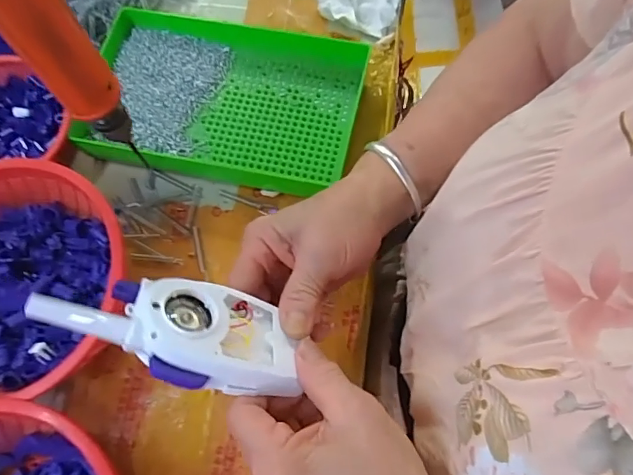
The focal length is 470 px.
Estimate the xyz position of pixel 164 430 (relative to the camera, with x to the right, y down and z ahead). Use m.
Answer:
(-0.117, 0.149, 0.354)

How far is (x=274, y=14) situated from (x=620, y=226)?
426mm

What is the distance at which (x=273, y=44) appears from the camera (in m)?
0.450

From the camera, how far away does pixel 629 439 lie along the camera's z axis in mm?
169

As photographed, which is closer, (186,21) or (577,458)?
(577,458)

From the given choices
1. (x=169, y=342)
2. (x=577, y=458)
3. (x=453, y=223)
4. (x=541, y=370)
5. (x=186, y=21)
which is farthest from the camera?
(x=186, y=21)

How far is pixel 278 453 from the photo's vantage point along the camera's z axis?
0.723 feet

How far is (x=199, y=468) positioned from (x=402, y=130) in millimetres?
292

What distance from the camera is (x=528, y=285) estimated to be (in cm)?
22.1

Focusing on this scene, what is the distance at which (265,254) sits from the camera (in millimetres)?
308

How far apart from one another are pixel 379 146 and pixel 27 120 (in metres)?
0.328

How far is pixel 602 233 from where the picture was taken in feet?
0.656

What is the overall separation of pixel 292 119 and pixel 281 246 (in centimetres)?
17.3

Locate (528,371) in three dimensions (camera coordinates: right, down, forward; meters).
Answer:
(0.093, 0.059, 0.207)

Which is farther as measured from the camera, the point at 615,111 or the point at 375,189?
the point at 375,189

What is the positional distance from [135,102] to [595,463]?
433 mm

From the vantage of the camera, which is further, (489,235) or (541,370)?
(489,235)

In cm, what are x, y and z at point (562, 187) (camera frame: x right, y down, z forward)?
(11.0, -2.2, 21.5)

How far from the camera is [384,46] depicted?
18.82 inches

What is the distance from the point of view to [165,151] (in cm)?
42.6

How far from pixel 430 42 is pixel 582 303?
4.111ft

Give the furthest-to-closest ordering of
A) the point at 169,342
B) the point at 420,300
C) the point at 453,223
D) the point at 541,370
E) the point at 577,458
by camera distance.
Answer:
the point at 420,300 → the point at 453,223 → the point at 169,342 → the point at 541,370 → the point at 577,458

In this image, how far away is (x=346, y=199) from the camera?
0.315 m
